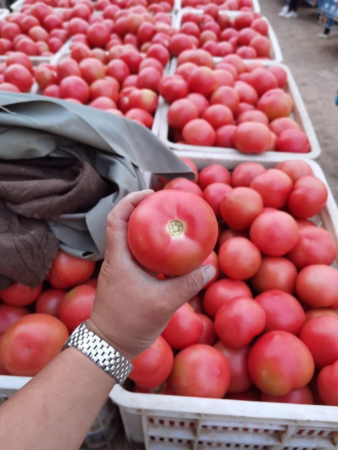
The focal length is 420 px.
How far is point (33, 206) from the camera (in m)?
0.562
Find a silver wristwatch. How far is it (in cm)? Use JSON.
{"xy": [100, 353], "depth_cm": 40.0}
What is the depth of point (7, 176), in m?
0.569
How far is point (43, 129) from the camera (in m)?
0.572
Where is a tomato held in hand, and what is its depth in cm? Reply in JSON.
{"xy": [172, 232], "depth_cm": 40.6}
